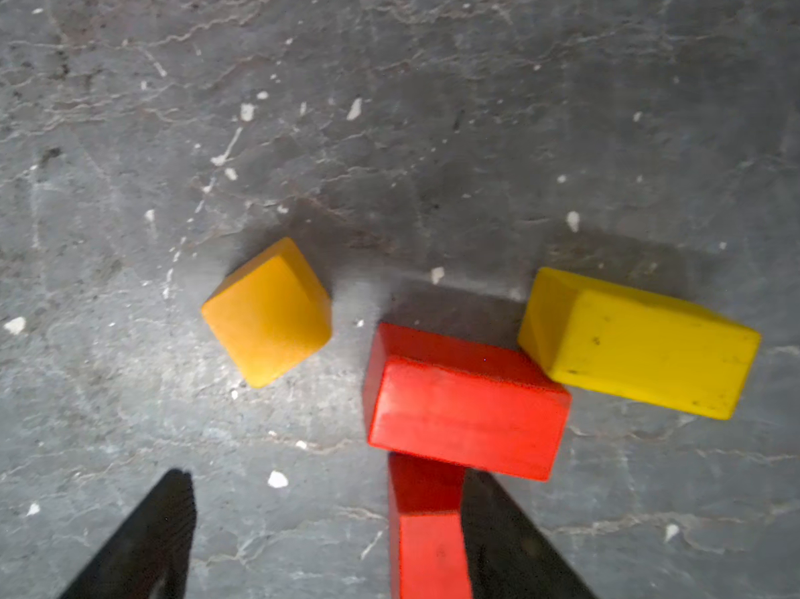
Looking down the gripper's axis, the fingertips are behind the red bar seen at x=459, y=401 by 41 mm.
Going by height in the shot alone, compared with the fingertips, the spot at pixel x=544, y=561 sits lower.
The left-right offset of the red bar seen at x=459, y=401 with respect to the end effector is 36 mm right.
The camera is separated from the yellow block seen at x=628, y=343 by 137 mm.
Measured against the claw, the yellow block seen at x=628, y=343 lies right.
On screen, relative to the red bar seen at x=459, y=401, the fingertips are lower.
